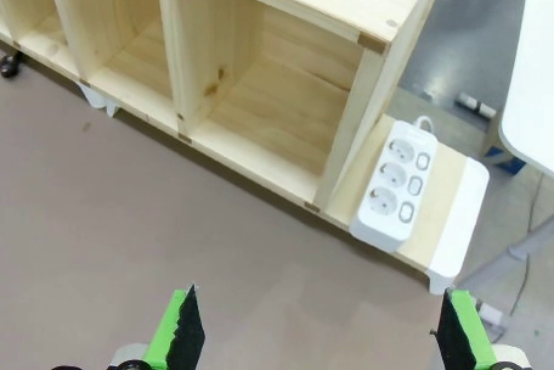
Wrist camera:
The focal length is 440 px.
<question>Before I do anything, I need to know how wide the power strip located at 395,183 is.</question>
<answer>I'd estimate 6.9 cm.</answer>
<question>How far does the camera sit from the plug located at 6,65?</question>
<answer>63.4 cm or so.</answer>
